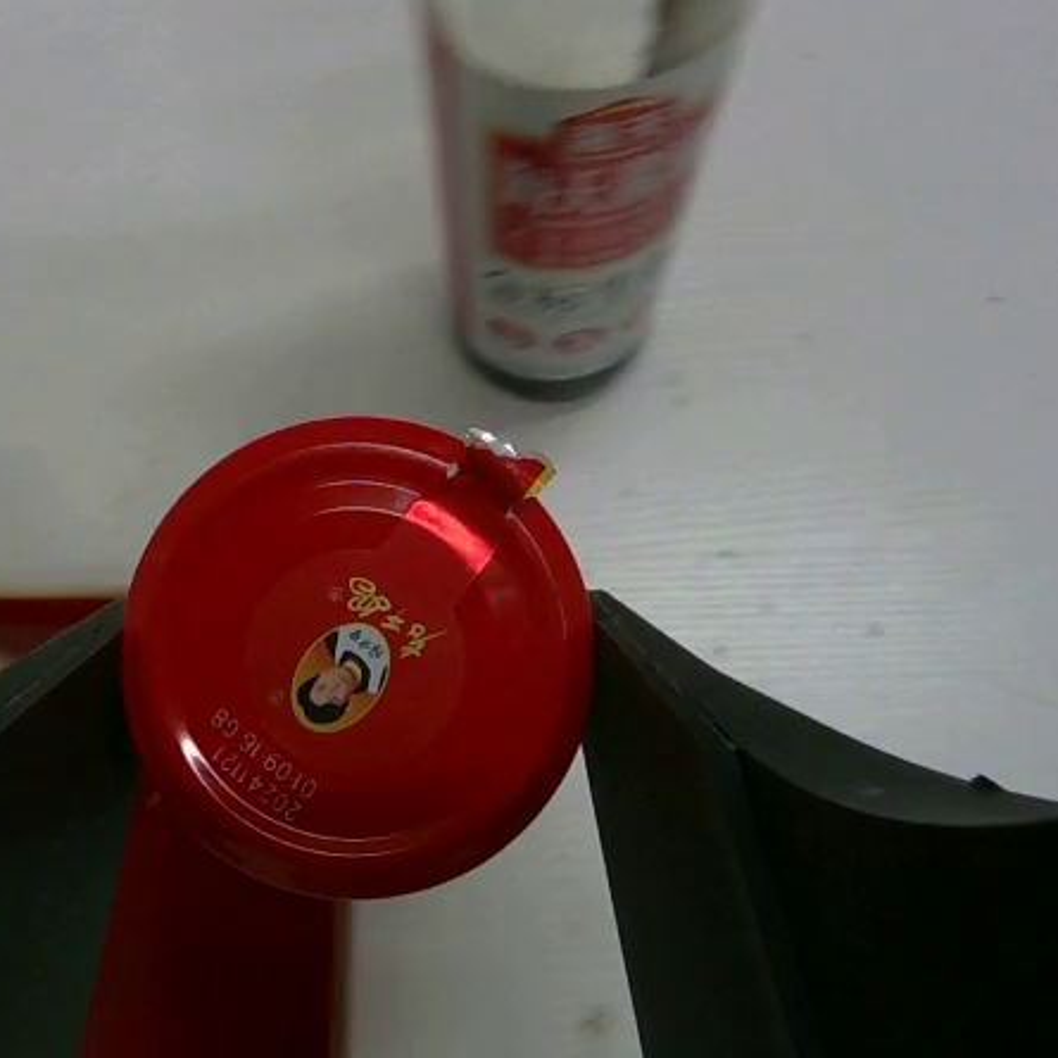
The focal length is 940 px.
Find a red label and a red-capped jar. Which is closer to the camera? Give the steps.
Red label: at (588, 191), depth ≈ 19.1 cm
Red-capped jar: at (360, 612), depth ≈ 12.0 cm
Compare the depths: 12.0 < 19.1
Closer to the camera: red-capped jar
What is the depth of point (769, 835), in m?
0.068
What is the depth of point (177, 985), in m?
0.267
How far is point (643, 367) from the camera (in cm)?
30.7
